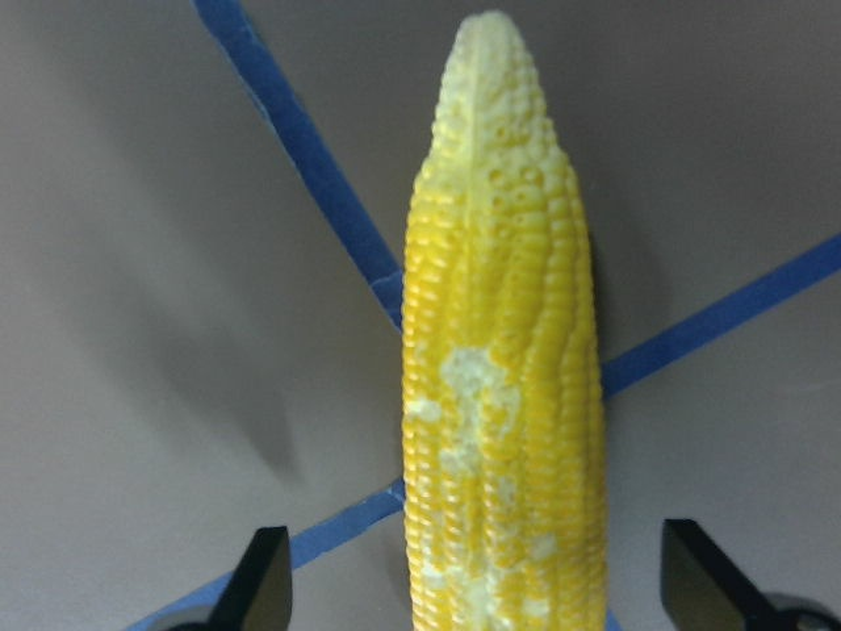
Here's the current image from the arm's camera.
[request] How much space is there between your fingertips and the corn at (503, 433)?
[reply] roughly 4.1 cm
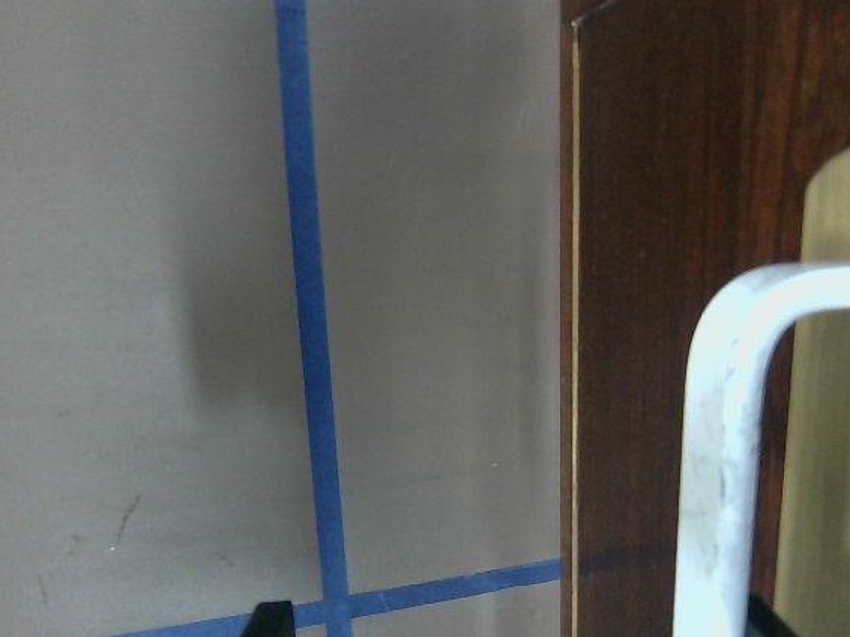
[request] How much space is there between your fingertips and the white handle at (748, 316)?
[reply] roughly 8.5 cm
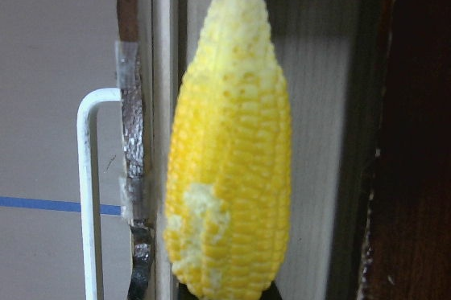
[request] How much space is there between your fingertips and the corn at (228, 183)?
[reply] roughly 6.2 cm
